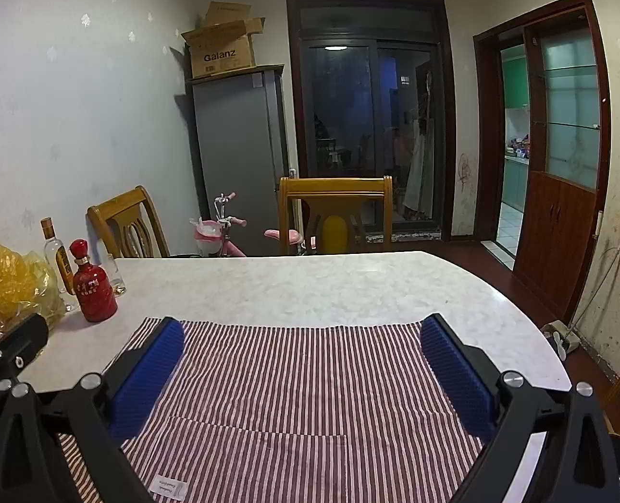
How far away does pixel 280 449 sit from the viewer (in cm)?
31.2

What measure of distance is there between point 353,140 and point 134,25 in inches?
82.33

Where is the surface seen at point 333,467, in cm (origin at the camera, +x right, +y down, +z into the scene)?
(2.9, 25.9, 28.2)

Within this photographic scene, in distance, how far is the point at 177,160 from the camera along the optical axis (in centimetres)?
164.9

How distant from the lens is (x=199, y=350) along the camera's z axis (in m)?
0.487

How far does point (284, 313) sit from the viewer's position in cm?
59.9

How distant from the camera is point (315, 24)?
2.103 metres

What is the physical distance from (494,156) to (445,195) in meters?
0.672

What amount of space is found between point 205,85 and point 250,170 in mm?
663

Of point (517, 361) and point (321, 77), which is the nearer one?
point (517, 361)

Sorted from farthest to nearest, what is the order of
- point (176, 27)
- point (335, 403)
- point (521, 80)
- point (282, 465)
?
point (521, 80), point (176, 27), point (335, 403), point (282, 465)

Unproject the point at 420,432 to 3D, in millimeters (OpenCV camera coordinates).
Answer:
(144, 240, 314)

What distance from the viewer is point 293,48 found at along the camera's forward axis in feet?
6.916

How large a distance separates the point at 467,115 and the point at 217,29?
226.3 centimetres

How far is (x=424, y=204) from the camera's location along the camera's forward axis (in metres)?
2.930

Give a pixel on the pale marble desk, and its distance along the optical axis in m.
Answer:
[324,282], 0.703 m

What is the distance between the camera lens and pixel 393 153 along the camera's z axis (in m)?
2.724

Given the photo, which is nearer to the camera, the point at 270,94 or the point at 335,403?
the point at 335,403
